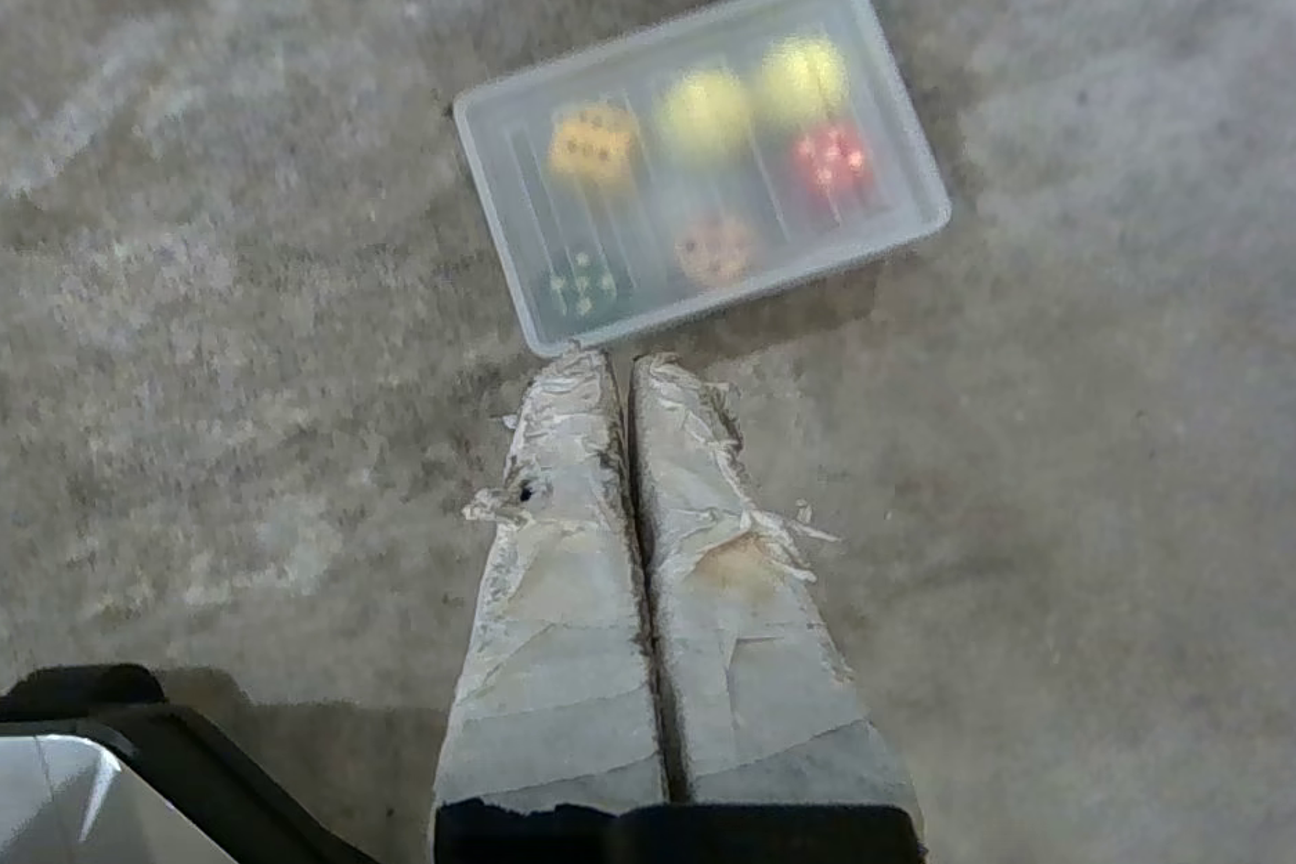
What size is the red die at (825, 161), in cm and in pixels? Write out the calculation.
Actual span ≈ 4.4 cm
Edges: (798, 171), (862, 148)
Span in the image = √((862 - 798)² + (171 - 148)²) = 68 px
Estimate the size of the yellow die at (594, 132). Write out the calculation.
Actual span ≈ 5.6 cm
Edges: (587, 184), (599, 103)
Span in the image = √((599 - 587)² + (184 - 103)²) = 82 px
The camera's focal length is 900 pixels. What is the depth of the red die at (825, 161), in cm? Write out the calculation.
Distance = focal length · actual span / span in the image = 900 · 4.4 / 68 = 58.2 cm
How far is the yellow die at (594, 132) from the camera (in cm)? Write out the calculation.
Distance = focal length · actual span / span in the image = 900 · 5.6 / 82 = 61.5 cm
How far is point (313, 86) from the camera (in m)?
0.683
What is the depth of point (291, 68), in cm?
68.6
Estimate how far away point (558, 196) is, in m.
0.598
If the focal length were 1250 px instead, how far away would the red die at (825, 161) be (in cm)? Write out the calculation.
Distance = focal length · actual span / span in the image = 1250 · 4.4 / 68 = 80.9 cm
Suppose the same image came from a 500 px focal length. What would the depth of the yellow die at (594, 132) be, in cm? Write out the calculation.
Distance = focal length · actual span / span in the image = 500 · 5.6 / 82 = 34.1 cm
